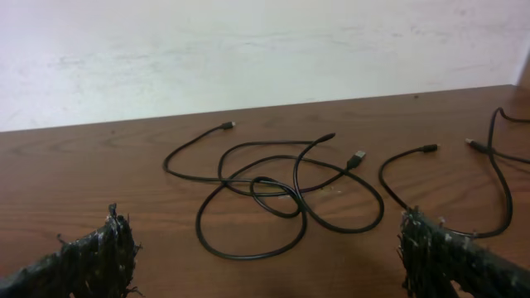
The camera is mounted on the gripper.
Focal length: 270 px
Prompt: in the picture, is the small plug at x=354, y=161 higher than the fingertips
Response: Yes.

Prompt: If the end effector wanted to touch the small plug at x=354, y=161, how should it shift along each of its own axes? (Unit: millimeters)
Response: Right: 130 millimeters, down: 108 millimeters, forward: 274 millimeters.

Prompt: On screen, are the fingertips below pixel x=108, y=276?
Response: No.

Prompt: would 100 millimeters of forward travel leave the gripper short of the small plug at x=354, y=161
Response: Yes.

